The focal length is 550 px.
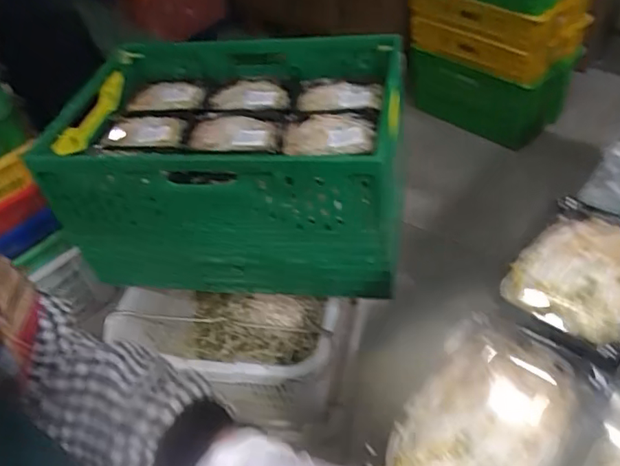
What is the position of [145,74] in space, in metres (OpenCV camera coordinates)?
(-0.371, -0.358, 1.256)

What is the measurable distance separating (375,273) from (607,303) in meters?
0.531

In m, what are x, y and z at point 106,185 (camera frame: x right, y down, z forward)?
(-0.352, -0.083, 0.969)

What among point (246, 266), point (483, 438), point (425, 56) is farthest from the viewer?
point (425, 56)

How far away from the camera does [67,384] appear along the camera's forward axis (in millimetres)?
345

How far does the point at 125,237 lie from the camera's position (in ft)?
3.448

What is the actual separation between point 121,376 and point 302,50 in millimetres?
886

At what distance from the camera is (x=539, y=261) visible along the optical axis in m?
0.504

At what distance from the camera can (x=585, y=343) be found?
1.449ft

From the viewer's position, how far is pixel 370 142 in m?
1.027

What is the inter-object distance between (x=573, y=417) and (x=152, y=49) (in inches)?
44.60

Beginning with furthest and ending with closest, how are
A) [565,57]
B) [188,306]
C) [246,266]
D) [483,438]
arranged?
[565,57]
[188,306]
[246,266]
[483,438]

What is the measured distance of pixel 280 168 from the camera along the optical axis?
0.844 m

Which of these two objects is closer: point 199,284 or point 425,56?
point 199,284

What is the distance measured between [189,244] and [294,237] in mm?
203

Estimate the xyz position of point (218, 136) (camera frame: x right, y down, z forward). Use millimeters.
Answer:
(-175, -186, 1062)

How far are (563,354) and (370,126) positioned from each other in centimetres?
66.3

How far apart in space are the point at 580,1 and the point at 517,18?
276 millimetres

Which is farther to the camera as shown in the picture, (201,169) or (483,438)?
(201,169)

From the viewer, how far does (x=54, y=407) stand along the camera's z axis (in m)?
0.340

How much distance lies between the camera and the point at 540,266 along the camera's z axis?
49.8 centimetres

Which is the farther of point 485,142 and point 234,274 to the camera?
point 485,142

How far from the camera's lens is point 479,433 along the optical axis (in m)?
0.394
